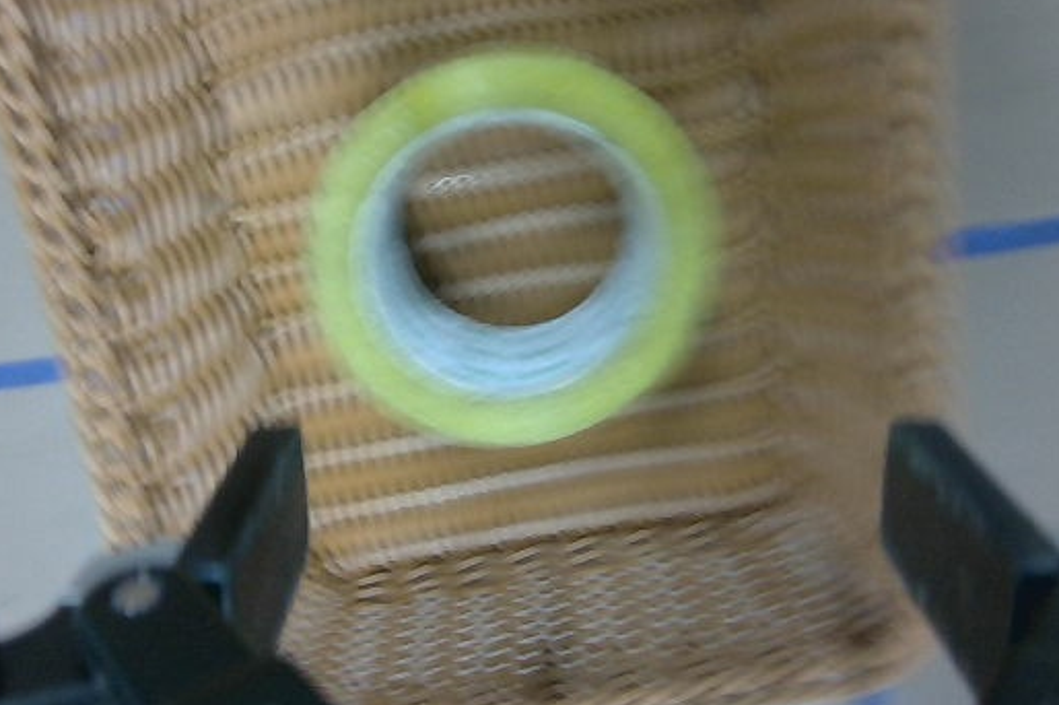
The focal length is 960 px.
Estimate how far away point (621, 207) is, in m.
0.326
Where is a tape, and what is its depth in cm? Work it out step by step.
Location: (468, 380)
Edges: (312, 246), (718, 246)
Apparent size = 718 - 312 = 406 px
True size ≈ 12.4 cm
Distance from the camera = focal length × true size / apparent size = 960 × 12.4 / 406 = 29.3 cm
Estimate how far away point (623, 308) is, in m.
0.310
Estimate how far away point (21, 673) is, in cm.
9.5
